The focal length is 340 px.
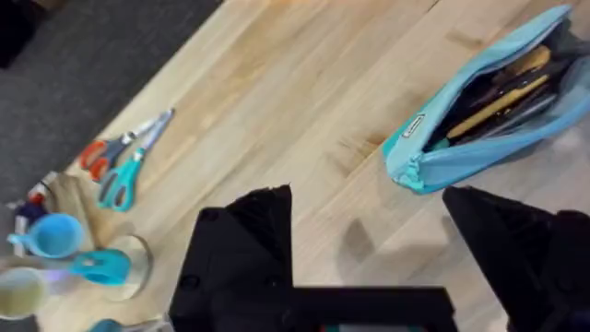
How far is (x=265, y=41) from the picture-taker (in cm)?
55.1

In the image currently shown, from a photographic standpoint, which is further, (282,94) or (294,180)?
(282,94)

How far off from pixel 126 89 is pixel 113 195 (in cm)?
166.1

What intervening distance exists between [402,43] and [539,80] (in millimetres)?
174

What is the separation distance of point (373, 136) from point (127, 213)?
0.42 m

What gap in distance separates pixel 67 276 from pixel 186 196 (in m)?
0.25

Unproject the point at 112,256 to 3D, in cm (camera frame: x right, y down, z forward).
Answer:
(-24.5, 11.9, 45.8)

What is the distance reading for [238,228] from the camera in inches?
6.30

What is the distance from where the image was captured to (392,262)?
38.9 centimetres

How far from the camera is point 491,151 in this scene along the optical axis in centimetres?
31.0

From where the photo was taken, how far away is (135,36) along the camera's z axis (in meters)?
2.09

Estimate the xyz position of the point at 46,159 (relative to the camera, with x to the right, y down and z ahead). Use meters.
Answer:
(-1.547, -0.065, 2.112)

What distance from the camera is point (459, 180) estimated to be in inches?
14.92

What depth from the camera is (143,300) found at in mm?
507

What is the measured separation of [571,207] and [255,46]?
47.3 cm

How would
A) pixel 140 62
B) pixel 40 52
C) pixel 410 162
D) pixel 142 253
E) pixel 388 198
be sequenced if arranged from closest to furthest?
pixel 410 162 → pixel 388 198 → pixel 142 253 → pixel 140 62 → pixel 40 52

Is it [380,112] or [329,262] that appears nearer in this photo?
[329,262]

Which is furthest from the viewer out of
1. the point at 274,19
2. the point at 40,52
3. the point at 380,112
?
the point at 40,52

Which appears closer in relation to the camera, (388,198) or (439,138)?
(439,138)

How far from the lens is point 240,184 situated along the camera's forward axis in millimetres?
498

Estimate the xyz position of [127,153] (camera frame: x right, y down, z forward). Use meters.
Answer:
(-0.295, -0.028, 0.602)

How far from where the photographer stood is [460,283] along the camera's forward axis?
358 mm

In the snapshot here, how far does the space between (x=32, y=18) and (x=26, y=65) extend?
0.44 meters
